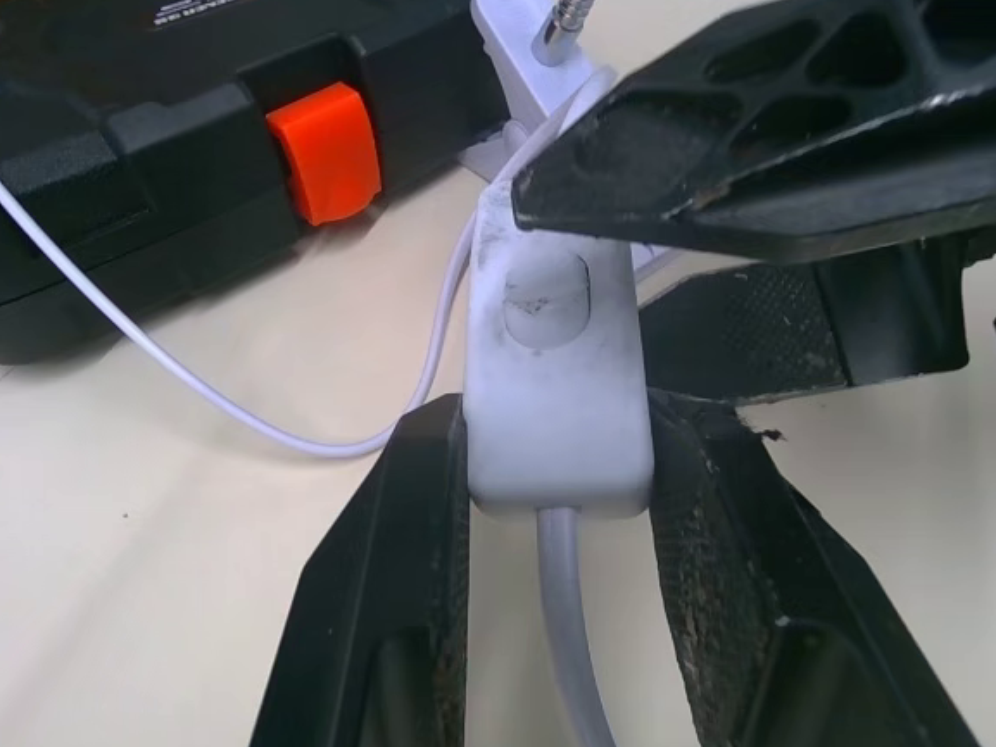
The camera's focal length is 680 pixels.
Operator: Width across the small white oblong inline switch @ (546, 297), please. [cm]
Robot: 1.1cm
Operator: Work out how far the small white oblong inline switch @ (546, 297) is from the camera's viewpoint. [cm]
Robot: 9.1cm
